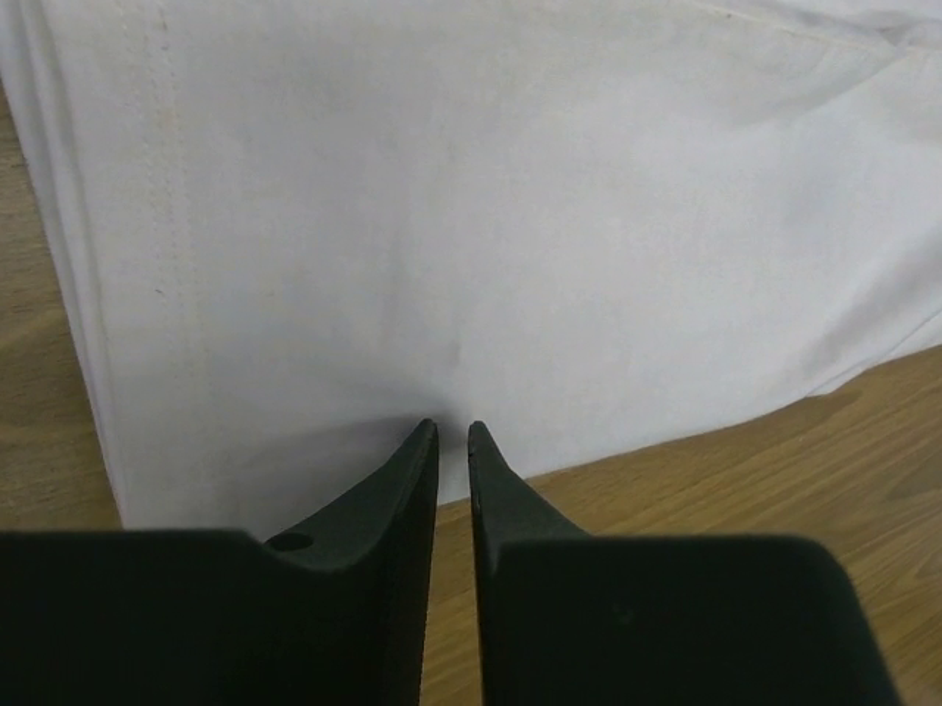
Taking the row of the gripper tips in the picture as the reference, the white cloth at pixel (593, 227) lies above it.
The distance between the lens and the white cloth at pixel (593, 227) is 15.3cm.
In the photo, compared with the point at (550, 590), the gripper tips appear higher.
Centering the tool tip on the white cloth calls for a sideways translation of 3.8cm to the right.
